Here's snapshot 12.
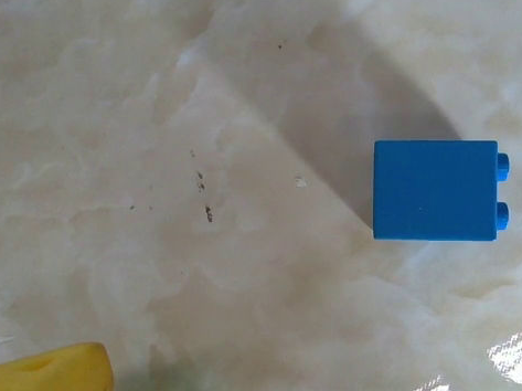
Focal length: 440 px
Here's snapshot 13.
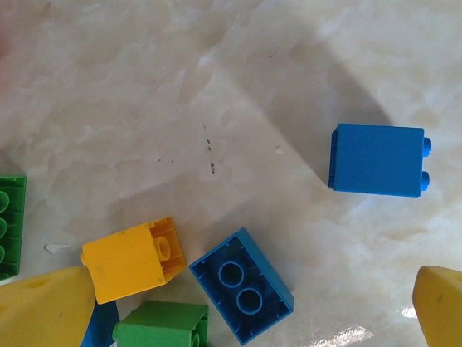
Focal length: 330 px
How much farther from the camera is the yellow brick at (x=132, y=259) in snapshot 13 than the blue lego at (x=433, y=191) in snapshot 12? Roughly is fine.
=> 3 cm
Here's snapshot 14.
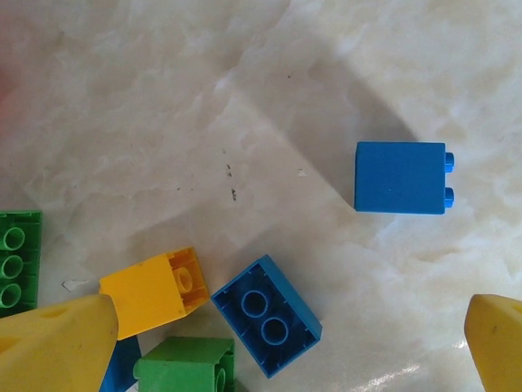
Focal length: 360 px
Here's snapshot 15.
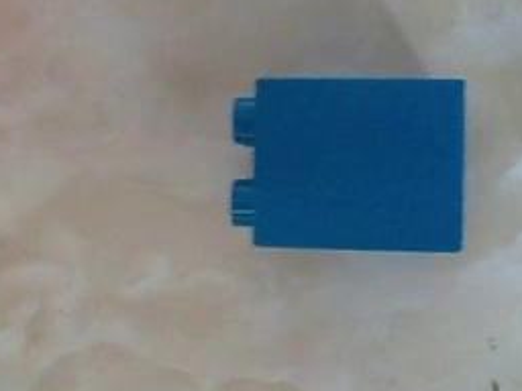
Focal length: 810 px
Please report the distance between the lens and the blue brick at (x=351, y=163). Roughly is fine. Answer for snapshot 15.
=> 15 cm
